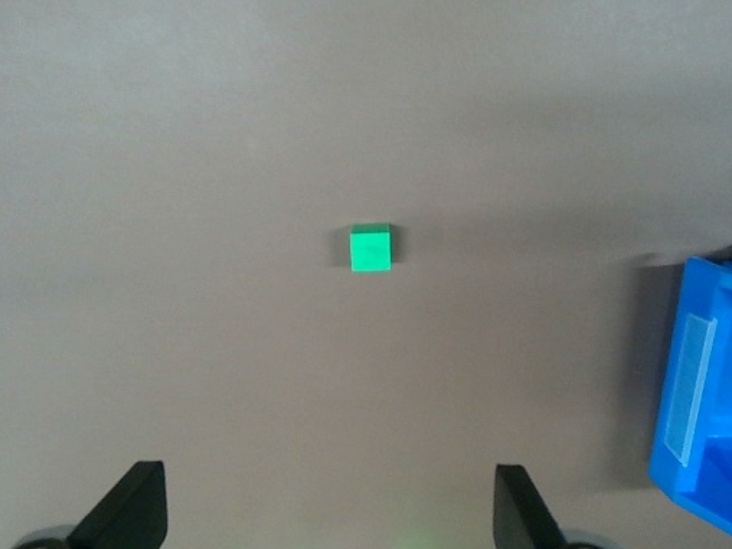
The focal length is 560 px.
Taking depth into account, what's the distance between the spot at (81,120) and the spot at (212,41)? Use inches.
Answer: 5.3 inches.
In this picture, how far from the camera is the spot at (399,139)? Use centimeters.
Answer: 49.0 centimeters.
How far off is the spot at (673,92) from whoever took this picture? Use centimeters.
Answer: 47.3 centimeters.
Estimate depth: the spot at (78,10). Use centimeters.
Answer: 45.6 centimeters.
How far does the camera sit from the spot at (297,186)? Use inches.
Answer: 19.8 inches.
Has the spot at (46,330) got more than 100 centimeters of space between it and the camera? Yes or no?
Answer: No.
